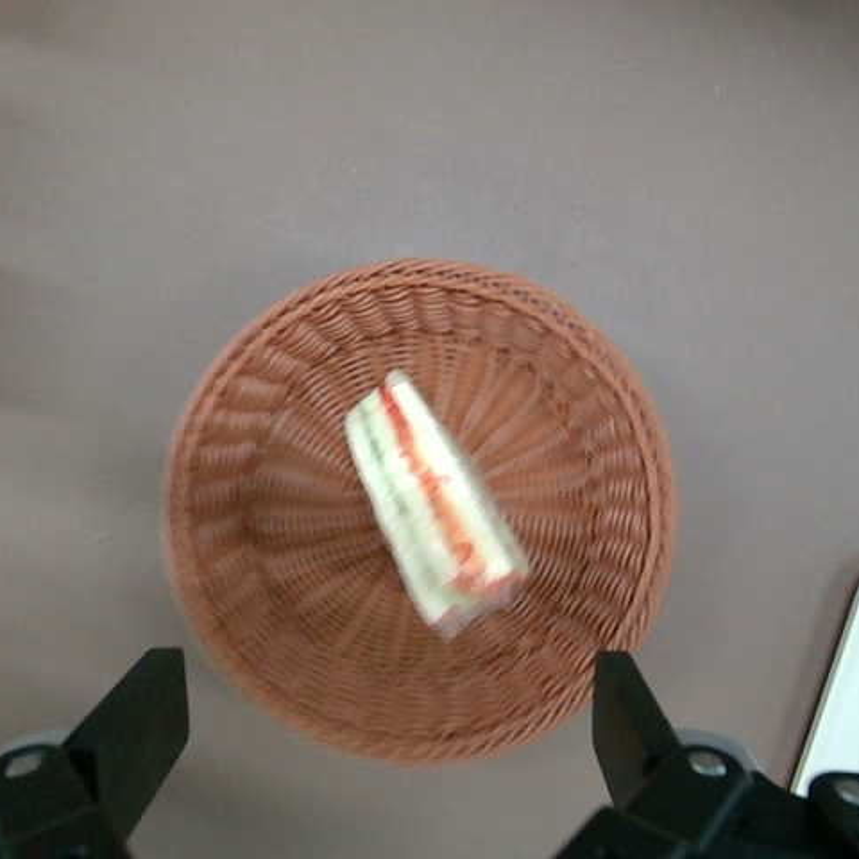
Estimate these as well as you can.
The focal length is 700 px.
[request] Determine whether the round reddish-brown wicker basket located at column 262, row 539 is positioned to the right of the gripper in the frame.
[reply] No
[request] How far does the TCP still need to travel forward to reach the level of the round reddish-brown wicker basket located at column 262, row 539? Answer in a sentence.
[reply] The round reddish-brown wicker basket located at column 262, row 539 lies ahead of the gripper tips, along the gripper axis, by 27.0 cm.
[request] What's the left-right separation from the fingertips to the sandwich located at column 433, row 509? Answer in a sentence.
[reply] The lateral offset of the sandwich located at column 433, row 509 from the gripper fingertips is 0.7 cm to the right.
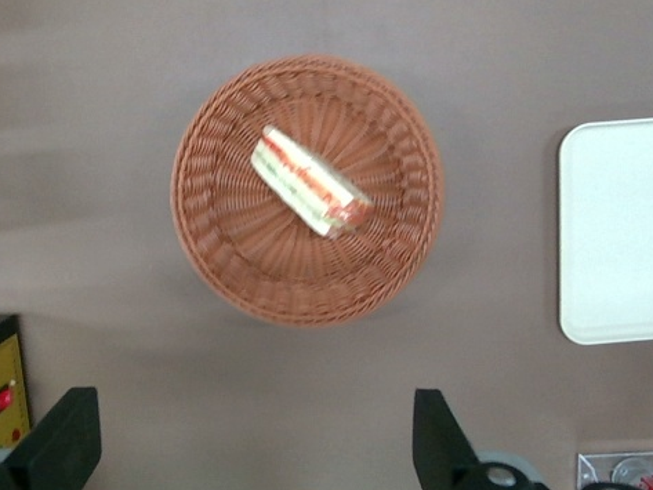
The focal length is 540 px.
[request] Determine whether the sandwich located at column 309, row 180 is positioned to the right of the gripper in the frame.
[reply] Yes
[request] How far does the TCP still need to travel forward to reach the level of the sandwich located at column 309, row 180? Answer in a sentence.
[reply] The sandwich located at column 309, row 180 lies ahead of the gripper tips, along the gripper axis, by 37.1 cm.
